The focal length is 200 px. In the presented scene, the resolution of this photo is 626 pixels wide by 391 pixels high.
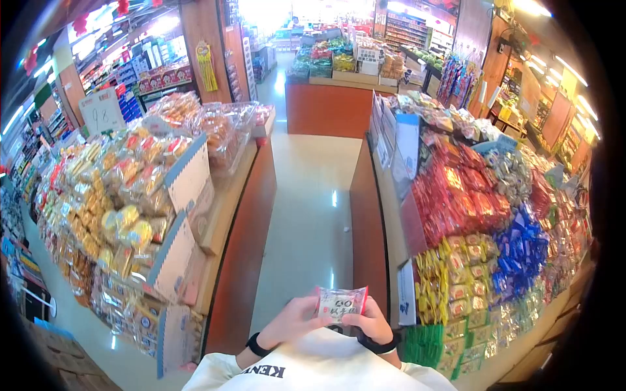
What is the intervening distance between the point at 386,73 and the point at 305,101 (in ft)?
3.361

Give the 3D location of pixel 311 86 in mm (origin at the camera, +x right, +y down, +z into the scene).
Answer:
(139, -1213, 2090)

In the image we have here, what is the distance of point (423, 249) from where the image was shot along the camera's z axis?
537mm

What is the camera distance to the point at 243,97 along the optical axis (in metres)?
2.597

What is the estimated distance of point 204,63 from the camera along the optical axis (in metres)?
1.905

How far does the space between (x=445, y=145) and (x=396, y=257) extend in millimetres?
483

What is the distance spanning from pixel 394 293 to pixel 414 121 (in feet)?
2.183

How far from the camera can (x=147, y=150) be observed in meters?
0.461

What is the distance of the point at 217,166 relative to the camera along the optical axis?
0.713 m

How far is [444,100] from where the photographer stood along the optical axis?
2593 millimetres

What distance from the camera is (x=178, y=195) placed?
487 millimetres

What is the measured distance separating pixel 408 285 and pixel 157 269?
2.495 feet

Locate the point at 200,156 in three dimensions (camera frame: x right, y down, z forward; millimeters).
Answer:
(-323, -116, 593)

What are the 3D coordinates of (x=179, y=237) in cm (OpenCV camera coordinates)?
(-35.3, 13.7, 50.4)

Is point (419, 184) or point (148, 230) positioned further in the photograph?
point (419, 184)

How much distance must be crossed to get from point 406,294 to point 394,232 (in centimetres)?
29.8

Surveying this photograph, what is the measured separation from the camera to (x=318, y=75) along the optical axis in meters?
1.900

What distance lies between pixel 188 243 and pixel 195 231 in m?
0.067

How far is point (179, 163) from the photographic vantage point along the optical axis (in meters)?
0.461
